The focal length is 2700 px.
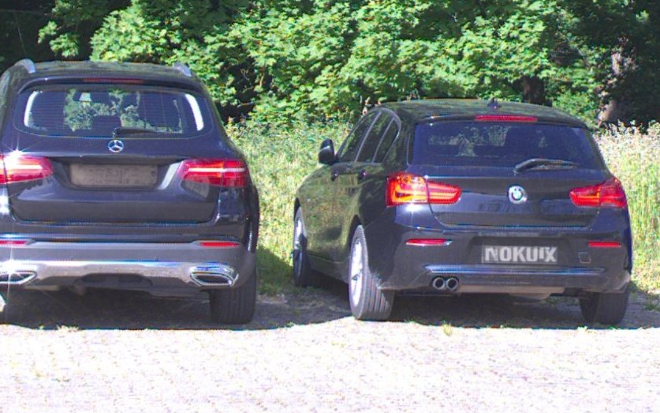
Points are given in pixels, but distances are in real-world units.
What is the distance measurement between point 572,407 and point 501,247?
349 centimetres

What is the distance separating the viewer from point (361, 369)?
14835mm

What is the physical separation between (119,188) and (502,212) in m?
2.40

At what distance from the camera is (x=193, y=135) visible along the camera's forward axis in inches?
630

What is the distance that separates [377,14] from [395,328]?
13460 millimetres

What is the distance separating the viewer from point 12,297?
651 inches

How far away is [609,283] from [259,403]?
4094 mm

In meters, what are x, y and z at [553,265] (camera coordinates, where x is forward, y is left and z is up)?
(16.72, -1.38, -0.36)

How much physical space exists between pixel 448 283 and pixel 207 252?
166 cm

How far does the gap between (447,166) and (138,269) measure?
6.78ft

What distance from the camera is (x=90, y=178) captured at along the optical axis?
1579 centimetres

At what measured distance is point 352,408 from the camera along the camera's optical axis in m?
13.2

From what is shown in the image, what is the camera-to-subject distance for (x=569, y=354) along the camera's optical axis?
15788 mm

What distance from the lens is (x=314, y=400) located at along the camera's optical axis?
530 inches

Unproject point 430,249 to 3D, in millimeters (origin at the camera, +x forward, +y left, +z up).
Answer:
(16555, -617, -262)

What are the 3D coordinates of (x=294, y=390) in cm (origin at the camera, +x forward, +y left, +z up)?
(1385, 18, -93)

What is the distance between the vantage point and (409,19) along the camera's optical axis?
2944 cm

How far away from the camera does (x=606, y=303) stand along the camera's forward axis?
17.7 m
